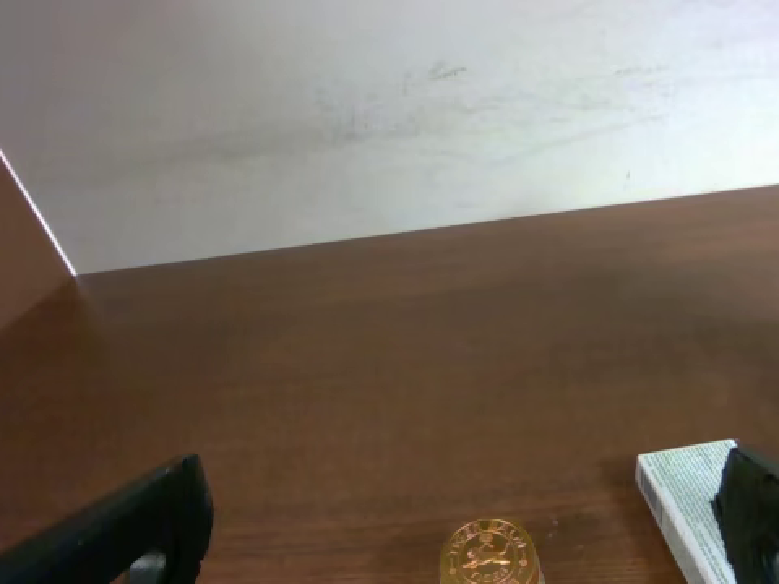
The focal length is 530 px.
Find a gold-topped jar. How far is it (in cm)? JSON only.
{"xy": [490, 550], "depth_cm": 20.6}
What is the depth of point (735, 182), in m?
0.589
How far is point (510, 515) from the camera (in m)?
0.279
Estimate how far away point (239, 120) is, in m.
0.567
